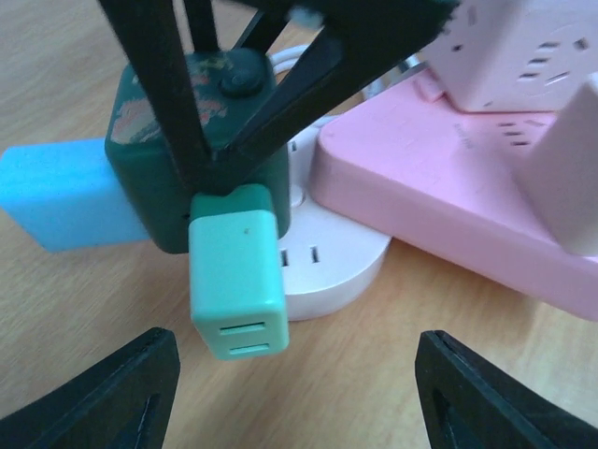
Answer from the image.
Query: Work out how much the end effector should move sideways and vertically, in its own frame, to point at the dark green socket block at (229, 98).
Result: left 0.9 in and up 2.2 in
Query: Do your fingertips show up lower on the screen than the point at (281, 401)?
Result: no
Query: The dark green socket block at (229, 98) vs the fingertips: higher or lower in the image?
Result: higher
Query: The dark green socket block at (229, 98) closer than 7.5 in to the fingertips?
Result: yes
